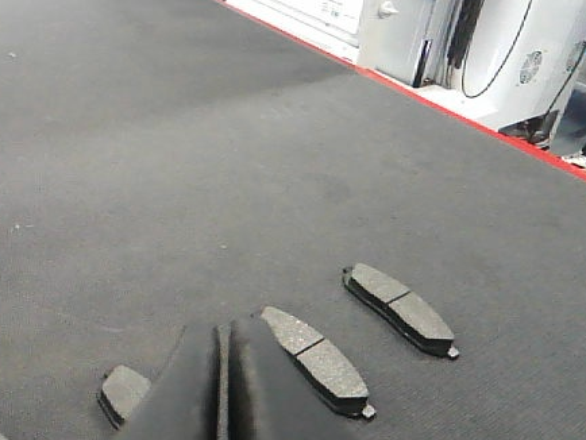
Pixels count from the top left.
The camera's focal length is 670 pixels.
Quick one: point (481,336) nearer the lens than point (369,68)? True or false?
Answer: True.
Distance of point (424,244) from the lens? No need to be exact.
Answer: 26 inches.
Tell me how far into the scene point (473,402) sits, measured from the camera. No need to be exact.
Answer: 19 inches.
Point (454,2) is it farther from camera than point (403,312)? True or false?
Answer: True.
